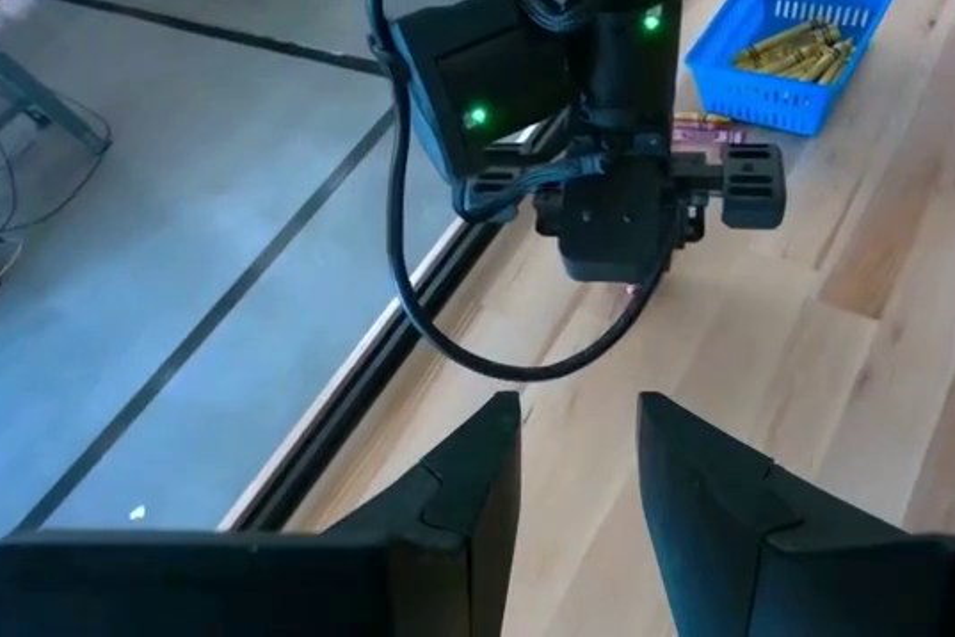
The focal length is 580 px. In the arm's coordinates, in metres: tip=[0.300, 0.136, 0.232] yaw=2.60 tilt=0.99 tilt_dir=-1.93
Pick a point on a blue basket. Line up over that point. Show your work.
Blue basket: at (774, 102)
Where the gripper would land: (676, 613)
Gap right in the image ≈ 0.122 m
Gap up in the image ≈ 0.325 m
Image right, in the arm's axes = (cos(yaw), sin(yaw)) = (cos(2.60), sin(2.60)) = (-0.857, 0.516)
Image up, in the arm's axes = (-sin(yaw), cos(yaw)) = (-0.516, -0.857)
Move = gap right × image right + gap up × image up = 0.122 × (-0.857, 0.516) + 0.325 × (-0.516, -0.857) = (-0.272, -0.216) m
Goal = tip + move = (0.300, 0.136) + (-0.272, -0.216) = (0.028, -0.080) m
Length of the move = √((-0.272)² + (-0.216)²) = 0.347 m
Lined up before the move (within 0.02 m)? 0.347 ≥ 0.02, so no
